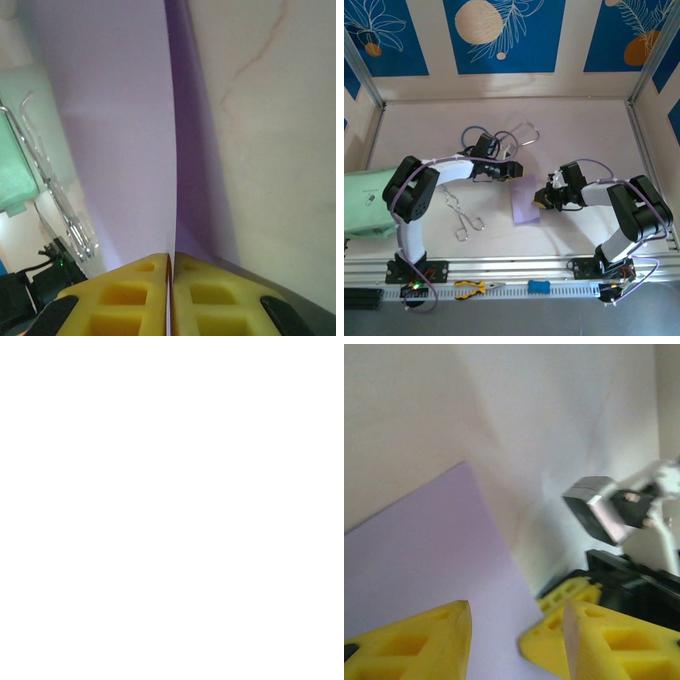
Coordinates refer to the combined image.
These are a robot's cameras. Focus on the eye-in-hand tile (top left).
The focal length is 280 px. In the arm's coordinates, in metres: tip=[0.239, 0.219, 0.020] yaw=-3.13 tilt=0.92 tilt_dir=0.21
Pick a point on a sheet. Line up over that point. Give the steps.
Sheet: at (118, 126)
Where the gripper would land: (189, 252)
Offset right in the image ≈ -0.044 m
Offset up in the image ≈ 0.033 m
Image right, in the arm's axes = (cos(yaw), sin(yaw)) = (cos(-3.13), sin(-3.13)) = (-1.000, -0.012)
Image up, in the arm's axes = (-sin(yaw), cos(yaw)) = (0.012, -1.000)
Move = offset right × image right + offset up × image up = -0.044 × (-1.000, -0.012) + 0.033 × (0.012, -1.000) = (0.044, -0.032) m
Target = tip + move = (0.239, 0.219) + (0.044, -0.032) = (0.283, 0.187) m
Distance to move = √(0.044² + (-0.032)²) = 0.054 m
Already lined up (within 0.02 m)? 0.054 ≥ 0.02, so no
